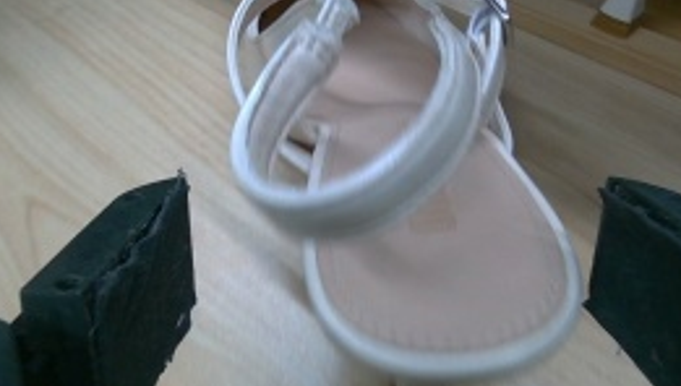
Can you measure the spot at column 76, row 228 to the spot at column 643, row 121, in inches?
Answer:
~8.2 inches
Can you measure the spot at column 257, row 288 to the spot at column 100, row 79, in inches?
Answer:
~5.3 inches
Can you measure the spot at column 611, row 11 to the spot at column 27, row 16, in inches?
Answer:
~11.0 inches
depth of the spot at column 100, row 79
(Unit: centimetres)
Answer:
~25.0 centimetres
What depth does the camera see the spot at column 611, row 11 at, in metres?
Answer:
~0.229 metres
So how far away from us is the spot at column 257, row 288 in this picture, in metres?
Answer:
~0.177 metres
